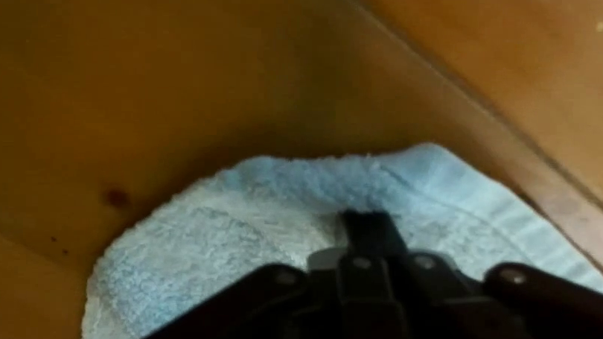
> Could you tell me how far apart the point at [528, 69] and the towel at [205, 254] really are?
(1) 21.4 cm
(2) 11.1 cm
2
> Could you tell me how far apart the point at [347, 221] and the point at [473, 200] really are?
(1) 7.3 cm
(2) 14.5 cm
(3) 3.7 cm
3
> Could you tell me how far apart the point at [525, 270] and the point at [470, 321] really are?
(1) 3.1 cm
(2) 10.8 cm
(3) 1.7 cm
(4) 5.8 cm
1
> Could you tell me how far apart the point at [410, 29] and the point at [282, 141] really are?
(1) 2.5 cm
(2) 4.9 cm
2
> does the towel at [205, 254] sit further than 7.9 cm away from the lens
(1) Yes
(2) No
1
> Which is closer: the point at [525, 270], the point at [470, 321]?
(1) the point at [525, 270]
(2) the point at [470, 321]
2
